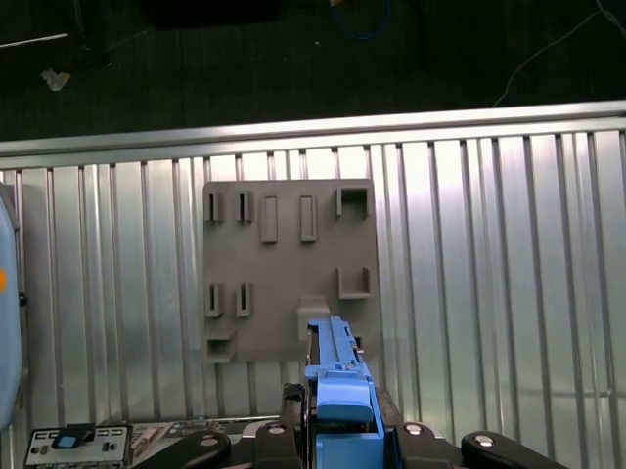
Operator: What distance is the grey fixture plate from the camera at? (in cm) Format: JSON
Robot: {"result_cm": 46}
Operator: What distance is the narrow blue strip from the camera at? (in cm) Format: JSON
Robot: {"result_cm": 12}
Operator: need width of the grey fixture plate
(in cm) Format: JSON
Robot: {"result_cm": 21}
